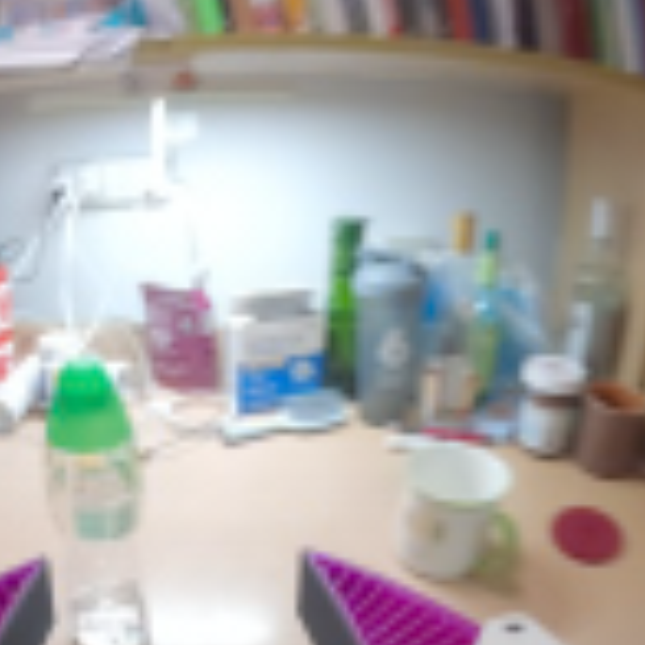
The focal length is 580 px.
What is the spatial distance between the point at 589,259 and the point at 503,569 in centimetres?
43.4

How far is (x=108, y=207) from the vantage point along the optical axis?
0.888 metres

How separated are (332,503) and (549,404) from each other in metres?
0.295

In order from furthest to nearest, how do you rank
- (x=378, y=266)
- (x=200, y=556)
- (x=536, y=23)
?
(x=378, y=266), (x=536, y=23), (x=200, y=556)

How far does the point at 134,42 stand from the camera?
1.569ft

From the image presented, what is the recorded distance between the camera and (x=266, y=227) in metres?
0.945

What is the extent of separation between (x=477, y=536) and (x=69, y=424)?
34.5cm

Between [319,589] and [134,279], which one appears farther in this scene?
[134,279]

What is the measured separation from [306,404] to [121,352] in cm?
29.0

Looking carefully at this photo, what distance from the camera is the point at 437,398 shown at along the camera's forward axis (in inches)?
29.13

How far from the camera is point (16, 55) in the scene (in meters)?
0.409

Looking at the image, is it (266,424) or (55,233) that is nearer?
(266,424)

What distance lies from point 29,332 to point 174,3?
0.600 m

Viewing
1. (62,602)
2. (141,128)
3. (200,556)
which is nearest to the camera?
(62,602)

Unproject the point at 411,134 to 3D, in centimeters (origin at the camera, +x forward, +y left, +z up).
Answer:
(92.9, -16.1, 31.0)

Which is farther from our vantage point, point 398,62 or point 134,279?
point 134,279

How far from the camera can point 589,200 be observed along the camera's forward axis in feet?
2.617

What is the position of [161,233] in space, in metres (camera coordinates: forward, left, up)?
(0.919, 0.262, 0.149)

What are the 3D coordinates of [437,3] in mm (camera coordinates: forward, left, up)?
(557, -148, 345)

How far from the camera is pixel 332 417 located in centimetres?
74.0

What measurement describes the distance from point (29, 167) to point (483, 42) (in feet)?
2.369

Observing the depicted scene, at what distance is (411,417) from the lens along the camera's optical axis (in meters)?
0.756

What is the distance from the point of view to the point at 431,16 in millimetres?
563
